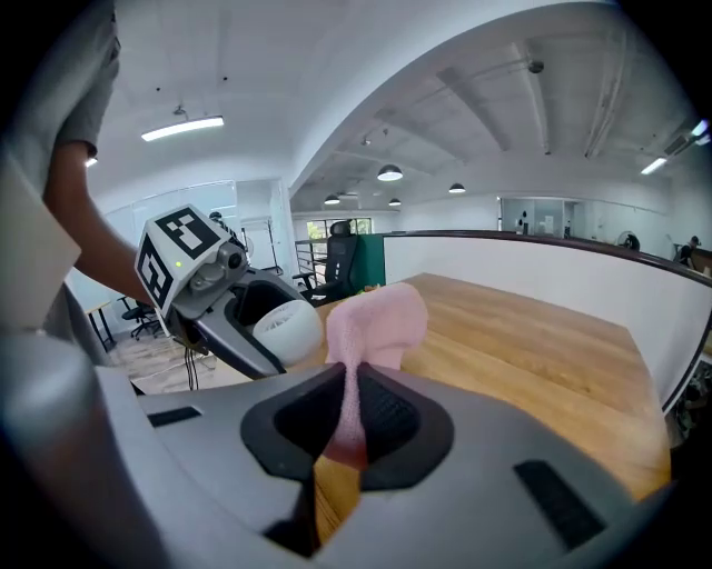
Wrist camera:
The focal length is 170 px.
Guess how far the pink cloth seen at (376,318) is from the lens. Roughly is fine. Answer in a sentence.
The z-distance from the camera to the pink cloth seen at (376,318) is 13 cm.
From the pink cloth seen at (376,318), how far is the spot at (236,376)? Roughly is fine. Answer in a sentence.
The real-world distance between the pink cloth seen at (376,318) and the spot at (236,376) is approximately 37 cm.
depth check: the spot at (425,149) vs the spot at (236,376), which is farther
Answer in a sentence.
Comparing the spot at (425,149) with the spot at (236,376), the object at greater depth is the spot at (425,149).
